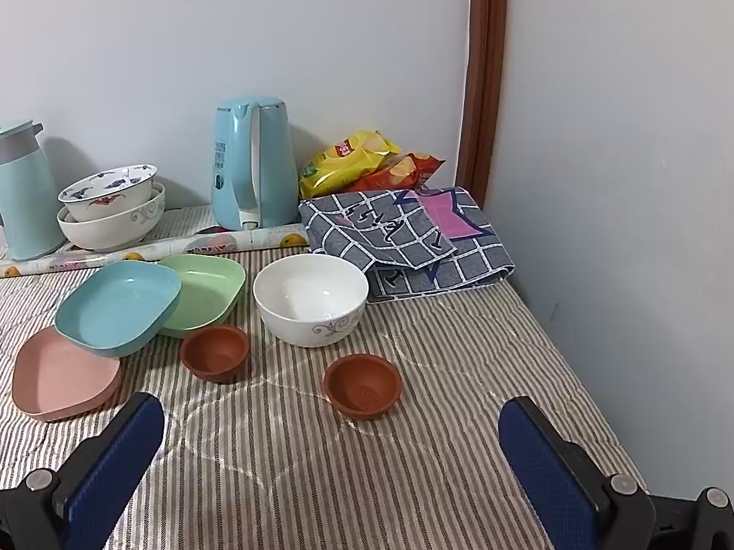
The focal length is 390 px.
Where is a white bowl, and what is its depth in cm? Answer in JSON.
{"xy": [311, 297], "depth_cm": 46.6}
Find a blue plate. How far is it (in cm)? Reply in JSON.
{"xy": [116, 307], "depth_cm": 41.7}
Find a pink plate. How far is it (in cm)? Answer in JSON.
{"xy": [62, 377], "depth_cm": 36.4}
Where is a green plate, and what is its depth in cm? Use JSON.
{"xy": [209, 291], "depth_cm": 50.4}
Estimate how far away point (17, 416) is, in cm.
31.5
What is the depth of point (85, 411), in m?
0.327
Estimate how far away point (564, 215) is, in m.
0.533
